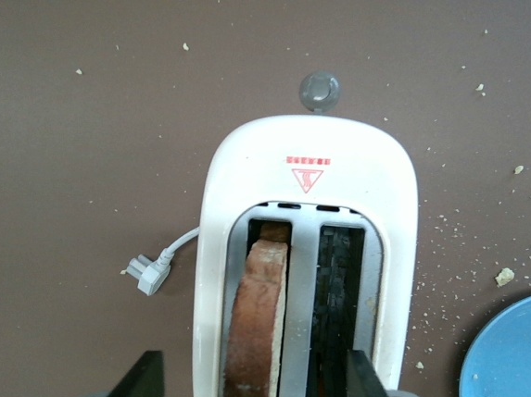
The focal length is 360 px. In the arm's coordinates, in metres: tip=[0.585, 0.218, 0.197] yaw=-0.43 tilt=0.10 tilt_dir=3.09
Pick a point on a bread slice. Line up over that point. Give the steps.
Bread slice: pixel (251, 370)
Where the gripper would land: (255, 361)
Error right in the picture ≈ 0.004 m
Error up in the picture ≈ 0.012 m, after correcting for the viewing angle (in raw pixels, the point is below the landing spot)
Picture right, in the arm's axes = (cos(yaw), sin(yaw)) = (cos(-0.43), sin(-0.43)) = (0.909, -0.417)
Picture up, in the arm's axes = (-sin(yaw), cos(yaw)) = (0.417, 0.909)
Move = error right · picture right + error up · picture up = 0.004 · (0.909, -0.417) + 0.012 · (0.417, 0.909) = (0.009, 0.009) m
New position = tip + move = (0.585, 0.218) + (0.009, 0.009) = (0.594, 0.227) m
Length of the move = √(0.009² + 0.009²) = 0.013 m
Already lined up (within 0.02 m)? 0.013 < 0.02, so yes
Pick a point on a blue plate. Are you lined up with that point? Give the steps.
Blue plate: pixel (517, 367)
Where the gripper would land: (255, 361)
Error right in the picture ≈ 0.229 m
Error up in the picture ≈ -0.107 m
Picture right, in the arm's axes = (cos(yaw), sin(yaw)) = (cos(-0.43), sin(-0.43)) = (0.909, -0.417)
Picture up, in the arm's axes = (-sin(yaw), cos(yaw)) = (0.417, 0.909)
Move = error right · picture right + error up · picture up = 0.229 · (0.909, -0.417) + (-0.107) · (0.417, 0.909) = (0.164, -0.193) m
New position = tip + move = (0.585, 0.218) + (0.164, -0.193) = (0.749, 0.025) m
Length of the move = √(0.164² + (-0.193)²) = 0.253 m
Lined up (within 0.02 m)? 0.253 ≥ 0.02, so no
